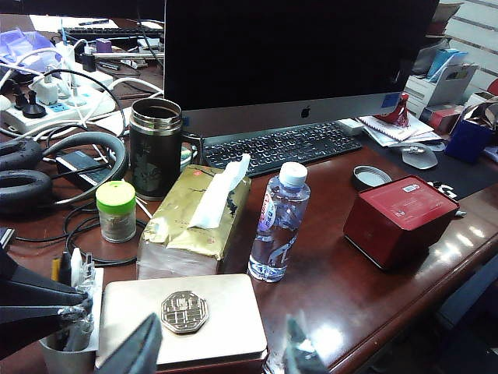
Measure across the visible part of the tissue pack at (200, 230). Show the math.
True size: about 10.1 cm
Opposite edges: (155, 213), (229, 241)
Apparent size = sqrt((229 - 155)^2 + (241 - 213)^2) = 79 px
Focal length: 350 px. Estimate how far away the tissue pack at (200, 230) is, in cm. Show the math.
Distance = focal length * true size / apparent size = 350 * 10.1 / 79 = 44.7 cm
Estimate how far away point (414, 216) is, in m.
0.541
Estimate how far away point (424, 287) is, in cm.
55.6
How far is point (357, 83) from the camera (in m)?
0.833
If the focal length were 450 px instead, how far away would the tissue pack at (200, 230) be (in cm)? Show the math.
Distance = focal length * true size / apparent size = 450 * 10.1 / 79 = 57.5 cm
